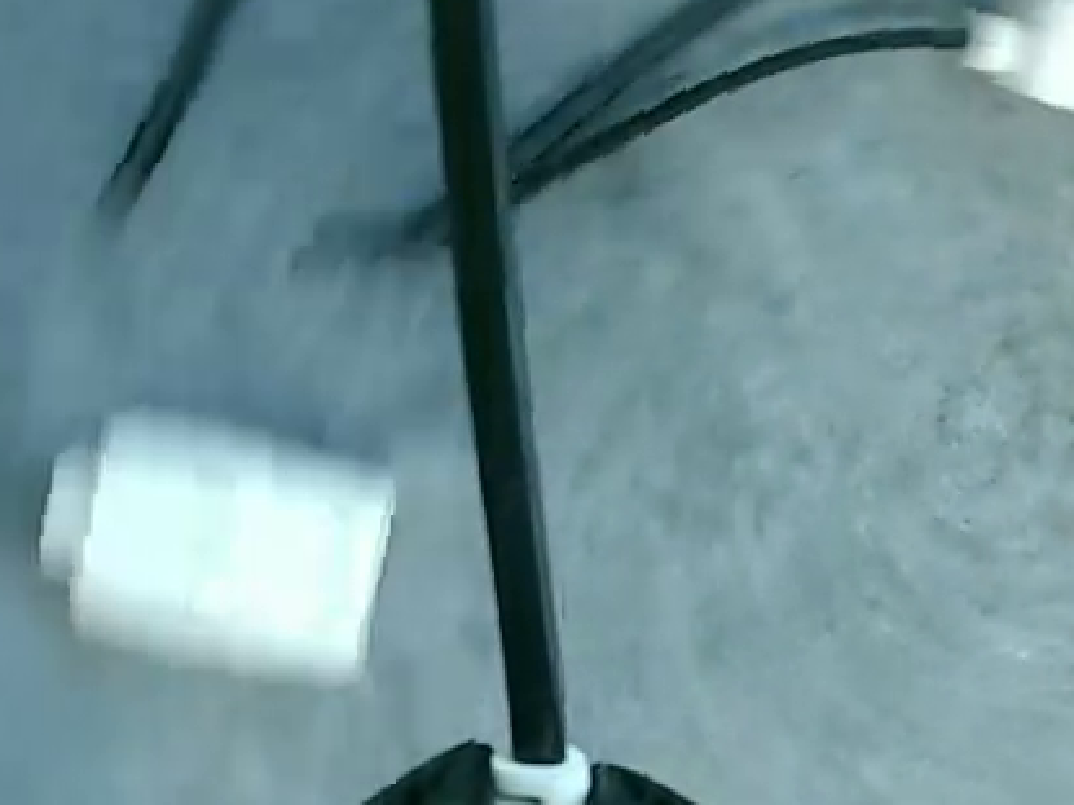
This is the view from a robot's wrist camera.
At what distance from the camera does the white socket @ x=221, y=544 appear? Answer: 22.9 cm
I need the width of the white socket @ x=221, y=544. Answer: 6.3 cm
